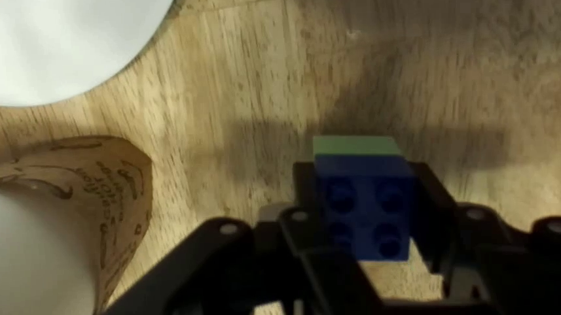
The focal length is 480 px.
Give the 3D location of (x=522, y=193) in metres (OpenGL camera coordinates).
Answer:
(0.099, -0.015, -0.200)

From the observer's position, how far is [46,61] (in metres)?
0.201

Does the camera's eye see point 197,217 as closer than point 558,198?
No

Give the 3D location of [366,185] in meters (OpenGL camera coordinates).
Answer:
(0.028, -0.009, -0.154)

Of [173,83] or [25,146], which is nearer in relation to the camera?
[173,83]

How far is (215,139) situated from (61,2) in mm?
84

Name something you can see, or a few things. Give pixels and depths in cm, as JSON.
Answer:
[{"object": "white plate", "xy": [16, 9], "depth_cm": 19.6}, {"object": "brown sleeve", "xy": [122, 187], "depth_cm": 19.6}]

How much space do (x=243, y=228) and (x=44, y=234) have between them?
7.6cm

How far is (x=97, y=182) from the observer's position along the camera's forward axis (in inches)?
7.30

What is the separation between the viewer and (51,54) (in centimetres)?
19.9

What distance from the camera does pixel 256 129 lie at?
0.208 m

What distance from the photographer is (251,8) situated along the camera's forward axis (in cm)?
19.0

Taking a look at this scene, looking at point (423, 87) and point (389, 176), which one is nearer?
point (389, 176)

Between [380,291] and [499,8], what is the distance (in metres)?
0.133

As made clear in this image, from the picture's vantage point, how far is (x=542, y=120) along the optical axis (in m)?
0.188

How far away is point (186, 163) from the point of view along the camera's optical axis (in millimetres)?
220

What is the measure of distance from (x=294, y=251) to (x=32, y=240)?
9.2 cm

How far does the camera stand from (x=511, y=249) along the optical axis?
0.106 meters
